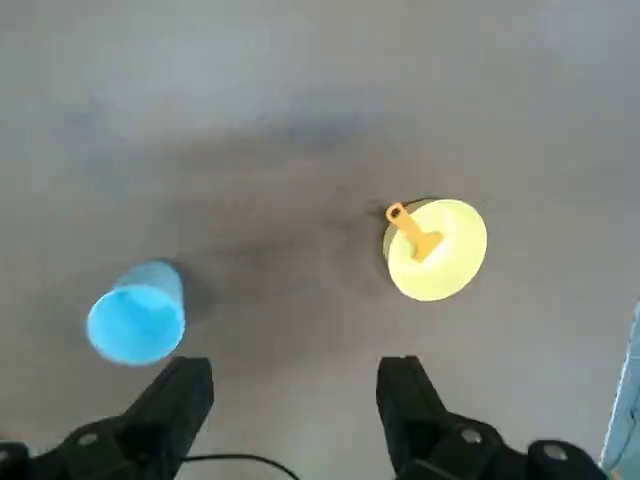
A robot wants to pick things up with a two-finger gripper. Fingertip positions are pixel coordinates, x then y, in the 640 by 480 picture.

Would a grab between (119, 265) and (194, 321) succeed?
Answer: Yes

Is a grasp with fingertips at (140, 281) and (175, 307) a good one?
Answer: No

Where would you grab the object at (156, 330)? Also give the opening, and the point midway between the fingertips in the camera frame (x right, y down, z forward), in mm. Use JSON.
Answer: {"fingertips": [[101, 278], [194, 304]], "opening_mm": 90, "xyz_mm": [-173, 48, 386]}

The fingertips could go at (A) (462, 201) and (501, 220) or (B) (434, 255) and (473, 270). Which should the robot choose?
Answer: B

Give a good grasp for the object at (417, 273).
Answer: [[384, 284], [431, 223]]

